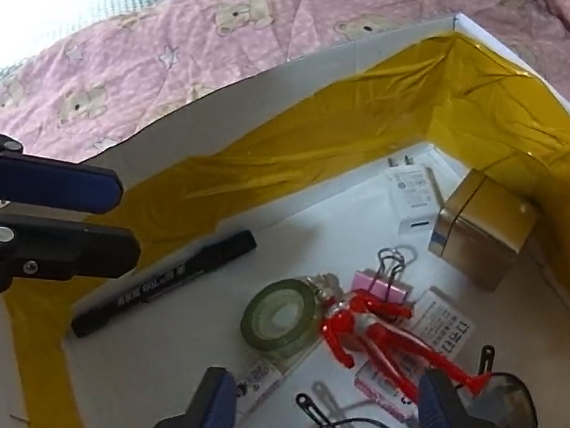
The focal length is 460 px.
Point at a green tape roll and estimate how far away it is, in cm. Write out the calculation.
Position in the image: (280, 323)
Endpoints: (247, 342), (316, 297)
Size in pixels = sqrt((316 - 247)**2 + (342 - 297)**2) = 82 px
Physical size ~ 4.9 cm
Distance = focal length * physical size / size in pixels = 460 * 4.9 / 82 = 27.5 cm
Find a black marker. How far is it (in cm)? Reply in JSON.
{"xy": [210, 258], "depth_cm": 28.6}
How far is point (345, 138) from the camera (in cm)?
27.8
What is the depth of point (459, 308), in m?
0.274
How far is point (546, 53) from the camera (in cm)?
38.8
